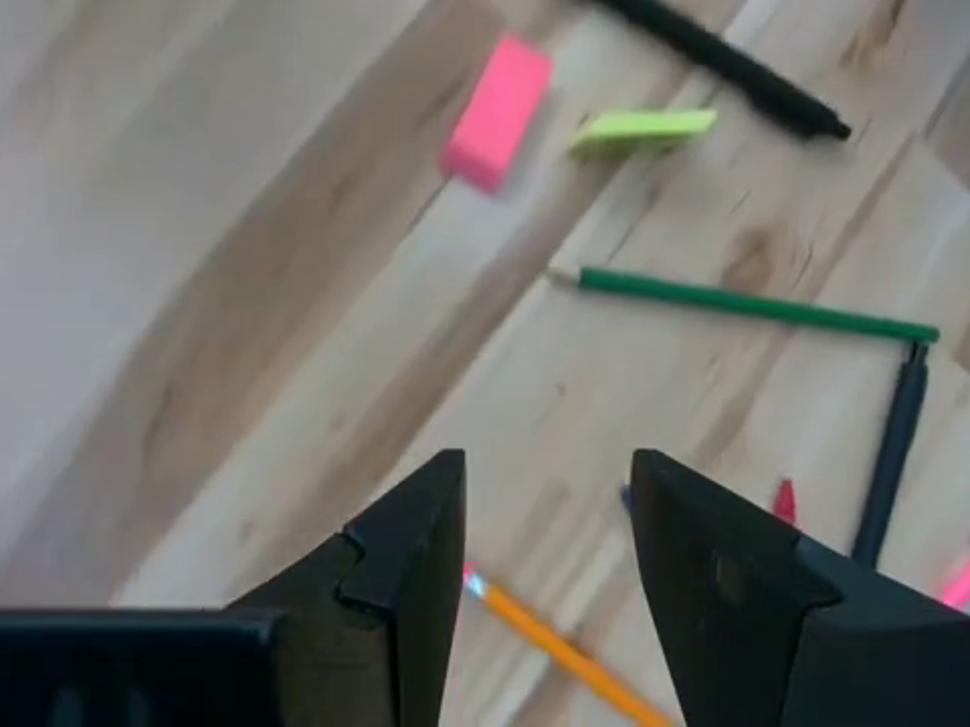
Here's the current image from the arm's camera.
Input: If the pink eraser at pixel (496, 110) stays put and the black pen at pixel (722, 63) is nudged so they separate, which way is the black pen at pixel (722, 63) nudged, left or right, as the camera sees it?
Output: right
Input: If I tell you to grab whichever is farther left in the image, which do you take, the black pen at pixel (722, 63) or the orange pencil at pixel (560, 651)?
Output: the orange pencil
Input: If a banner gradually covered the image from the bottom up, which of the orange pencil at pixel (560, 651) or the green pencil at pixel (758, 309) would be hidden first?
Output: the orange pencil
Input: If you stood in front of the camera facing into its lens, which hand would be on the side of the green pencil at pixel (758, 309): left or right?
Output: left
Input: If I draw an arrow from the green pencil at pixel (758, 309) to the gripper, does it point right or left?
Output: left
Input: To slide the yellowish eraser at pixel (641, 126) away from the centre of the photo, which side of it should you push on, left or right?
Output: left
